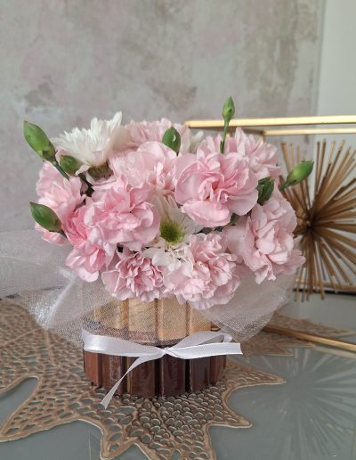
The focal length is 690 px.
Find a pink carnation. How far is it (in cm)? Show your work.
Position in the image: (214, 184)
Opposite edges: (187, 153), (242, 215)
Size in the image = sqrt((242 - 187)^2 + (215 - 153)^2) = 83 px
Real size: about 5.8 cm
Distance = focal length * real size / size in the image = 690 * 5.8 / 83 = 48.2 cm
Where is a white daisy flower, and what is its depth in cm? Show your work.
Position in the image: (93, 142)
Opposite edges: (60, 154), (125, 128)
Size in the image = sqrt((125 - 60)^2 + (154 - 128)^2) = 70 px
Real size: about 5.1 cm
Distance = focal length * real size / size in the image = 690 * 5.1 / 70 = 50.3 cm
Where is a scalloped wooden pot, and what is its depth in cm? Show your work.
Position in the image: (151, 332)
Opposite edges: (89, 327), (224, 366)
Size in the image = sqrt((224 - 89)^2 + (366 - 327)^2) = 141 px
Real size: about 11.3 cm
Distance = focal length * real size / size in the image = 690 * 11.3 / 141 = 55.3 cm
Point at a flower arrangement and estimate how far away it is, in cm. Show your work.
Position in the image: (165, 208)
Opposite edges: (37, 184), (291, 232)
Size in the image = sqrt((291 - 37)^2 + (232 - 184)^2) = 258 px
Real size: about 18.7 cm
Distance = focal length * real size / size in the image = 690 * 18.7 / 258 = 50.0 cm
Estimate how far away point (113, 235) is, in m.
0.478
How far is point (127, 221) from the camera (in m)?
0.473
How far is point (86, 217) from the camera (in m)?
0.485
